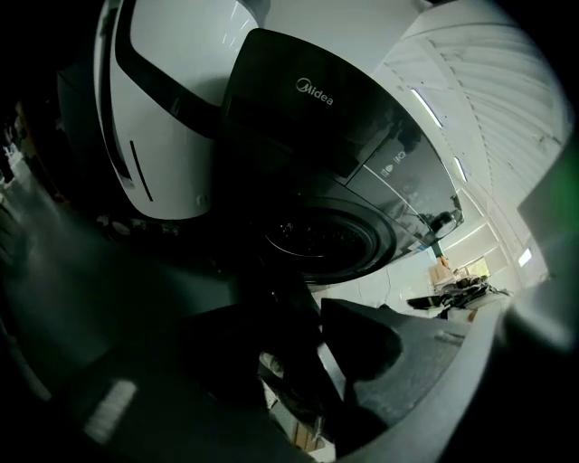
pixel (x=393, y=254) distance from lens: 12.9in
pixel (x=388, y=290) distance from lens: 61.5in
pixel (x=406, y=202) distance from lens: 7.5in
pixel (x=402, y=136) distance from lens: 4.7in
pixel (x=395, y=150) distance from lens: 5.3in
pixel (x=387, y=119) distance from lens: 4.4in
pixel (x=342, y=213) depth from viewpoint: 9.6in
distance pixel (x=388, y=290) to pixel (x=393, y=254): 70.4in
